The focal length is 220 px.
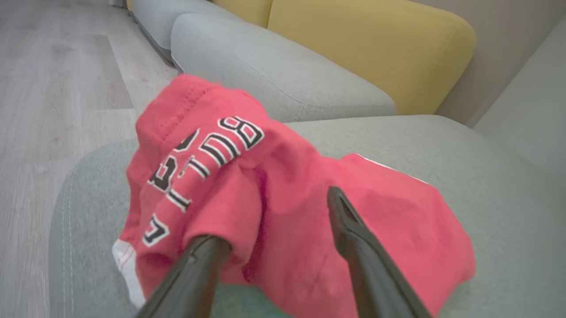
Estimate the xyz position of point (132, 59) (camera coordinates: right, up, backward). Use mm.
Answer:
(-984, 656, -1418)

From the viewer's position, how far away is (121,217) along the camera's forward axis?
181mm

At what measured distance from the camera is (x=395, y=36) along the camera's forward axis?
927mm

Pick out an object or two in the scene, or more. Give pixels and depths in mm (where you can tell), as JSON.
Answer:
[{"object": "yellow back cushion", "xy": [366, 48], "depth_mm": 1027}, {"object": "grey seat", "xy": [441, 145]}, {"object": "red garment", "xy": [288, 198]}]

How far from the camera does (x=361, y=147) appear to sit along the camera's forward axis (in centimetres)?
39.1

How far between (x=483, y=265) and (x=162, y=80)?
150.5 centimetres

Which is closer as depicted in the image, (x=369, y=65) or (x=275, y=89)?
(x=275, y=89)

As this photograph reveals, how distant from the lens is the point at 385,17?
3.116 ft

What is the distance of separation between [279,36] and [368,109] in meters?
0.716

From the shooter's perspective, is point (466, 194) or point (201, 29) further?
point (201, 29)

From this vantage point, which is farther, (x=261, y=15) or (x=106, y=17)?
(x=106, y=17)

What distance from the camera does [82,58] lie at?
1253 millimetres

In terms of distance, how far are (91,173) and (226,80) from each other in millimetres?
645

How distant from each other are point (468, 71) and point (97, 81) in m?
1.720

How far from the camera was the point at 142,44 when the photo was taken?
172.4 cm

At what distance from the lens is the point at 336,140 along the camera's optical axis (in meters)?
0.389

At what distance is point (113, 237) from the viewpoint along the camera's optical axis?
0.555ft

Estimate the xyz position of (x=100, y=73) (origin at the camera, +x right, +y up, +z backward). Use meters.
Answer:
(-0.975, 0.458, -1.149)
